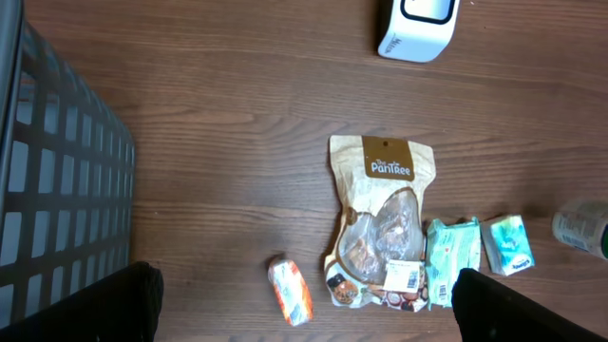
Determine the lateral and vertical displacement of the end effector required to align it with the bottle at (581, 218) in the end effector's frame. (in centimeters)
34.2 centimeters to the right and 14.5 centimeters down
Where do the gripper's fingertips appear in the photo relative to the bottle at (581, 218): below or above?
Below
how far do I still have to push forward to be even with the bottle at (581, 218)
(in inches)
Approx. 9.6 inches
